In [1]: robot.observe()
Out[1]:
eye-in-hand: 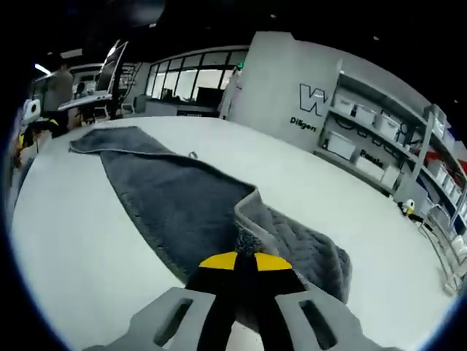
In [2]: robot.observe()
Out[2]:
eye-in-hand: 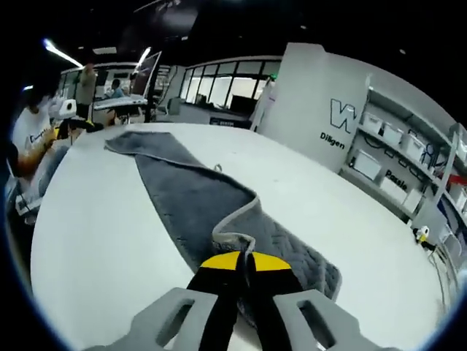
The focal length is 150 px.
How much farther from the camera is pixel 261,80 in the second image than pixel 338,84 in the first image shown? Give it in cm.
164.6

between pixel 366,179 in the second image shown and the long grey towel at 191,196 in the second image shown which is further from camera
pixel 366,179 in the second image shown

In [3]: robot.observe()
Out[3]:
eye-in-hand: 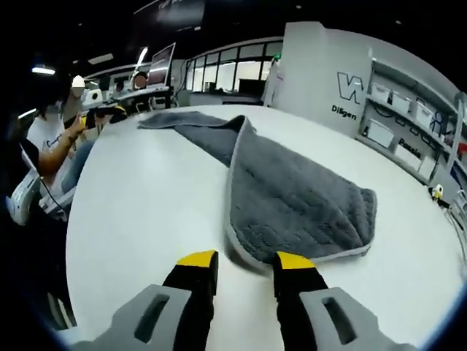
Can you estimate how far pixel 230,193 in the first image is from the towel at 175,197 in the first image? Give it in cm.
7.9

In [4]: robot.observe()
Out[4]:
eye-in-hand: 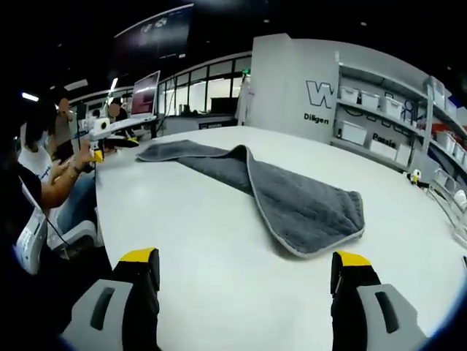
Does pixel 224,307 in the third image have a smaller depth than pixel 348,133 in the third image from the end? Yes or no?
yes

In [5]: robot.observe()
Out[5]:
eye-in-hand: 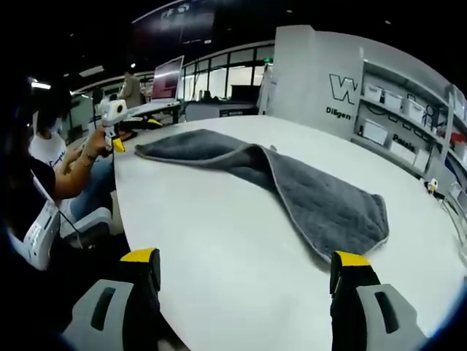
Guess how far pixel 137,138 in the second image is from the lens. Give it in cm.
41.5

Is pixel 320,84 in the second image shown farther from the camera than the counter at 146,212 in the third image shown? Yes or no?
yes

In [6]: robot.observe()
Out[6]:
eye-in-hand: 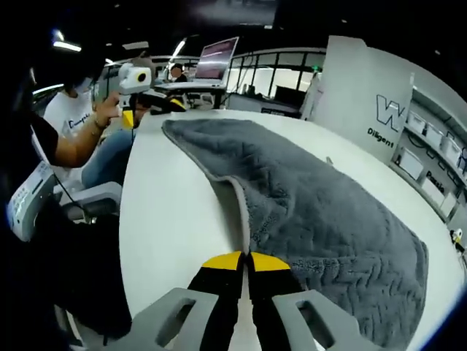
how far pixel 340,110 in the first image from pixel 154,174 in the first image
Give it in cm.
217.7

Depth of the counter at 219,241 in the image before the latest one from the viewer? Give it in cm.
18.9

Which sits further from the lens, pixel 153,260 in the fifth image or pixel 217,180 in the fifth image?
pixel 217,180 in the fifth image

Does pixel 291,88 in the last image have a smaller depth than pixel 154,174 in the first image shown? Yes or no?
no

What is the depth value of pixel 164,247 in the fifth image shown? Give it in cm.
16.9

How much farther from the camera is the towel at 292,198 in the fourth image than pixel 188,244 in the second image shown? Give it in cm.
9.6

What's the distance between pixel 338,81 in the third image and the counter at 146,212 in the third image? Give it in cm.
290.1

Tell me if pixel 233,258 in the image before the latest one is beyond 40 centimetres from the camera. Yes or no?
no

